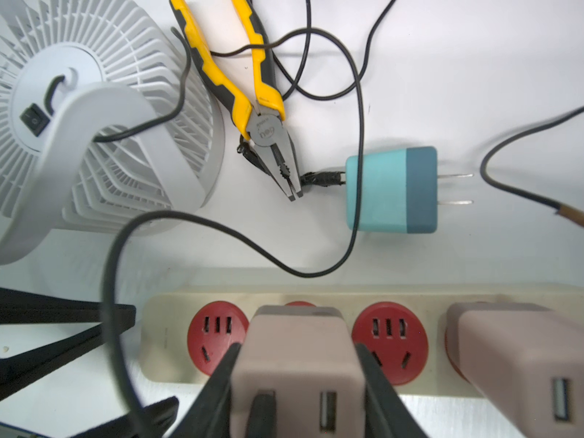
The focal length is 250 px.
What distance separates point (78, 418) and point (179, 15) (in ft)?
0.91

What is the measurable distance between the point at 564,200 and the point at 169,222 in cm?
25.5

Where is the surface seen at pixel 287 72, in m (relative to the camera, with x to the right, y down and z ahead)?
(-0.003, -0.100, 0.178)

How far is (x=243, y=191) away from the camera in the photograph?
0.576 feet

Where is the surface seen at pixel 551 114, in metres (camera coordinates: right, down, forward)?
(0.163, -0.061, 0.150)

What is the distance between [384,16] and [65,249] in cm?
28.8

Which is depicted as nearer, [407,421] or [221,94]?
[407,421]

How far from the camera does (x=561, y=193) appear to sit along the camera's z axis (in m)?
0.14

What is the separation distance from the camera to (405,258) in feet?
0.51

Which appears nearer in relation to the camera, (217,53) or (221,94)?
(221,94)

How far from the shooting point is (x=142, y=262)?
181mm

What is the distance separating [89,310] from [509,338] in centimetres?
19.9

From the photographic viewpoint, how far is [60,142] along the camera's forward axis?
84 millimetres

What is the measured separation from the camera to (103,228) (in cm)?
14.6

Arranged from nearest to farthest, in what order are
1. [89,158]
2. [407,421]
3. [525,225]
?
[407,421] → [89,158] → [525,225]

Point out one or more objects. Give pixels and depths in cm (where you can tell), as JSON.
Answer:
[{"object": "white fan", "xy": [84, 132], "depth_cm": 8.8}, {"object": "pink adapter", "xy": [292, 330], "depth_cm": 8.9}, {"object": "power strip", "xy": [346, 298], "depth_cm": 13.1}, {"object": "teal adapter", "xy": [387, 189], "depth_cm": 12.8}, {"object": "black cord", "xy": [113, 288]}]

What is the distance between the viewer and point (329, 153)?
169mm

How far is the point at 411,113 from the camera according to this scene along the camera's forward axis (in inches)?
6.43
